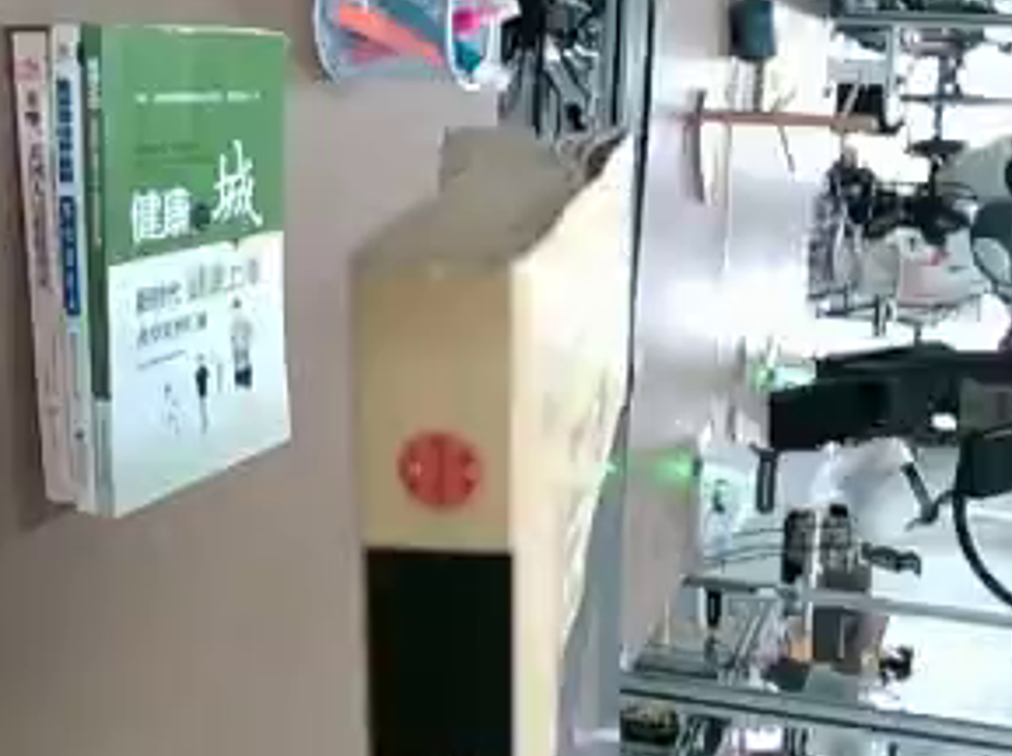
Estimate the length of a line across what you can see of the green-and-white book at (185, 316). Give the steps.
True size: about 23.6 cm
Edges: (183, 28), (187, 483)
Size in the image = sqrt((187 - 183)^2 + (483 - 28)^2) = 455 px
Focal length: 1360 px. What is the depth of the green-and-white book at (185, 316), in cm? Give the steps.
Depth = focal length * true size / size in the image = 1360 * 23.6 / 455 = 70.5 cm
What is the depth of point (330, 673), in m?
1.04
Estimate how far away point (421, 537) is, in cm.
9.2
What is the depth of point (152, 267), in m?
0.68
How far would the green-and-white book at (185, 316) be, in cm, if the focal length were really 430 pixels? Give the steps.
Depth = focal length * true size / size in the image = 430 * 23.6 / 455 = 22.3 cm
